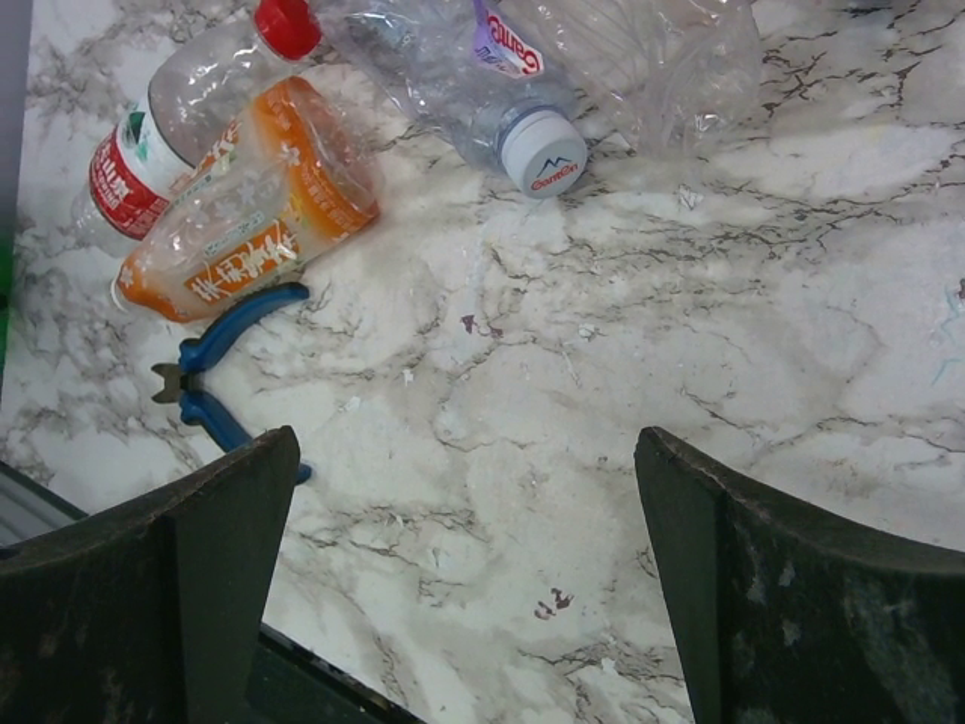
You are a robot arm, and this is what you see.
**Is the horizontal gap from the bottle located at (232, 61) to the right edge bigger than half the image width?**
yes

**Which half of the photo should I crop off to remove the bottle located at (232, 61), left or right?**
left

